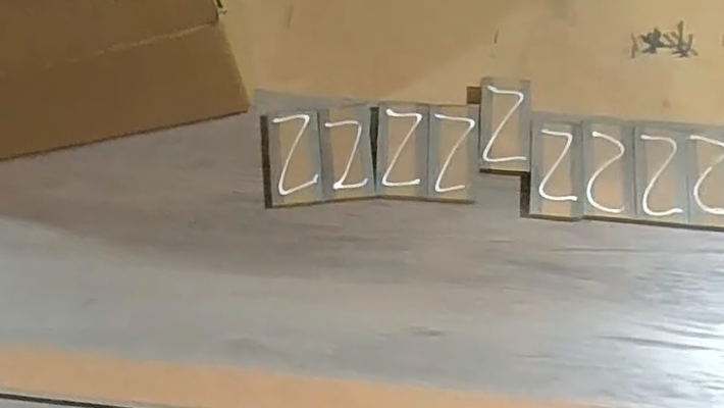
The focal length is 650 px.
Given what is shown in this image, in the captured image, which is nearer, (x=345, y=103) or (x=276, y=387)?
(x=276, y=387)

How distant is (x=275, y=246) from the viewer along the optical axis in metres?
0.501

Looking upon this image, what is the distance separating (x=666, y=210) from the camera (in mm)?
500

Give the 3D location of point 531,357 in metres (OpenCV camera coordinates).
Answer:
(0.121, 0.109, 0.461)

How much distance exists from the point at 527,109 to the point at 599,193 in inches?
3.46

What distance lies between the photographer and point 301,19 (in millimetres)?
579

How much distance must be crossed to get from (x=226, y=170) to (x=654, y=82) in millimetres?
368

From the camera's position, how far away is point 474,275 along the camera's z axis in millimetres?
480

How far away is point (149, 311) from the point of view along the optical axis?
1.603ft

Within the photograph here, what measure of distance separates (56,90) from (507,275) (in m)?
0.365

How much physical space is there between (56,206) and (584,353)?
16.58 inches

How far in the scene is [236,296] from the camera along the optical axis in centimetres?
48.8

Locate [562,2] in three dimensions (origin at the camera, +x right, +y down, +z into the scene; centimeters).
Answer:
(17.9, -18.0, 57.9)

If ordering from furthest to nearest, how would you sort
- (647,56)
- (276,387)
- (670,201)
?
(647,56), (670,201), (276,387)

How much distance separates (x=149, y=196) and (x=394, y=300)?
216mm

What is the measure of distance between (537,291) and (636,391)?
0.096 metres

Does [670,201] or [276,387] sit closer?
[276,387]

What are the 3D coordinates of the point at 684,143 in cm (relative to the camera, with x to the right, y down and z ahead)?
(25.9, -4.9, 52.0)

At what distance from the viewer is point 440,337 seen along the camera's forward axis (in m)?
0.465

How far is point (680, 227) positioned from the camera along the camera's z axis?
1.639 ft

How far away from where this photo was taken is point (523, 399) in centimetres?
45.2

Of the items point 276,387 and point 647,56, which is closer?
point 276,387

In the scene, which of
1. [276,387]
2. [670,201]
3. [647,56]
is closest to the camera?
[276,387]
